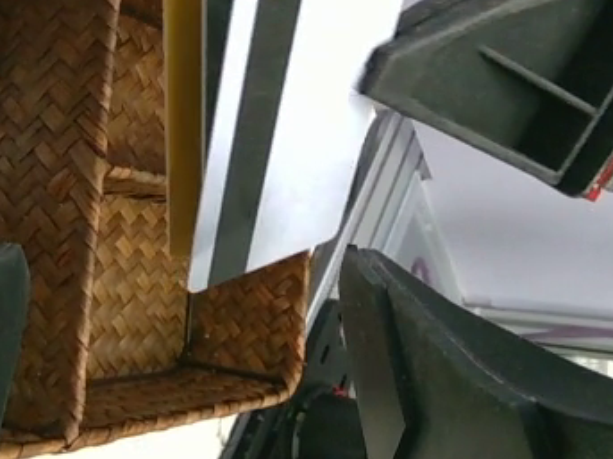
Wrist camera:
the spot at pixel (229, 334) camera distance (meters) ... 0.386
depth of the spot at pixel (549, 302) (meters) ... 0.795
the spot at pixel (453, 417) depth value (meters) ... 0.086
